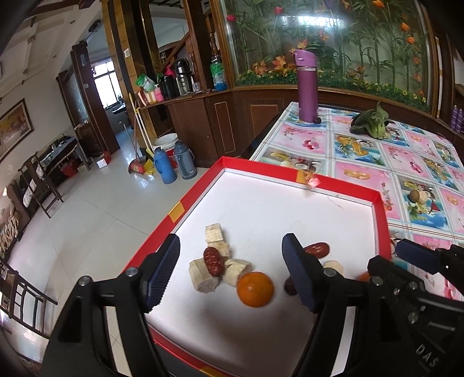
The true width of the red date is 17 millimeters.
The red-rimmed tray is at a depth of 174 millimeters.
